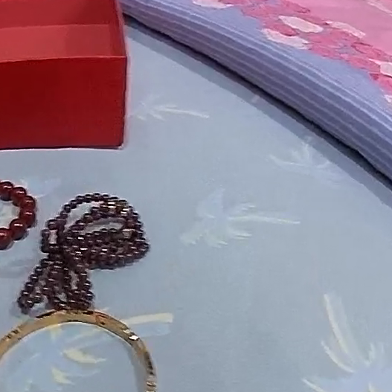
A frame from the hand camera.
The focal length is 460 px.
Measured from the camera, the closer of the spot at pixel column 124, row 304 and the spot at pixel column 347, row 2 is the spot at pixel column 124, row 304.
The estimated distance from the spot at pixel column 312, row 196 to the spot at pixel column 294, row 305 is 8 cm.
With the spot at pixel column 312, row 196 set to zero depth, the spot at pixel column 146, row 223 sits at -4 cm.
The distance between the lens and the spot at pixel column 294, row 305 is 17 cm.
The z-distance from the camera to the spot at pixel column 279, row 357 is 15 cm.
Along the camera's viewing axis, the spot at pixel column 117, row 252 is 17 cm out.
